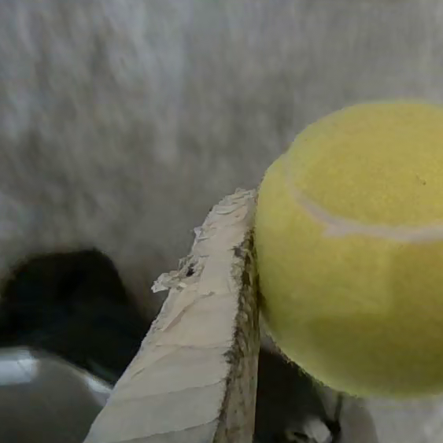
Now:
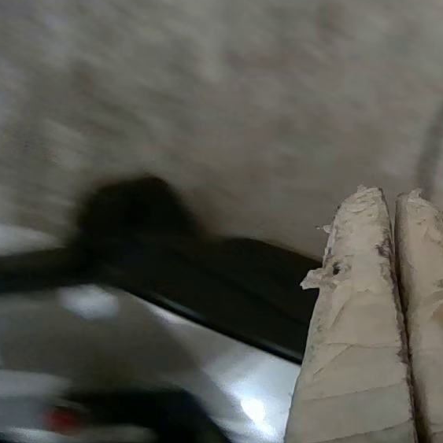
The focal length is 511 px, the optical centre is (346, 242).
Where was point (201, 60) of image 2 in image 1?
[157, 141]
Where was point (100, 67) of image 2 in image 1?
[53, 140]
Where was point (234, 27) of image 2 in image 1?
[192, 114]
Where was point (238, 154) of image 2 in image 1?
[184, 233]
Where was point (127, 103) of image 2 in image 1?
[76, 176]
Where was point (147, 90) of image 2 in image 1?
[99, 165]
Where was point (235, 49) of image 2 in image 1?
[191, 134]
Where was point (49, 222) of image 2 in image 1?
out of view
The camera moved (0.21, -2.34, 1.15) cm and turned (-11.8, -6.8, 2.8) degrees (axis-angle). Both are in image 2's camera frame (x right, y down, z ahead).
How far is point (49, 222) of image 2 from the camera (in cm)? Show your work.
In image 1: out of view, so can't triangulate
Depth ≈ 64.2 cm
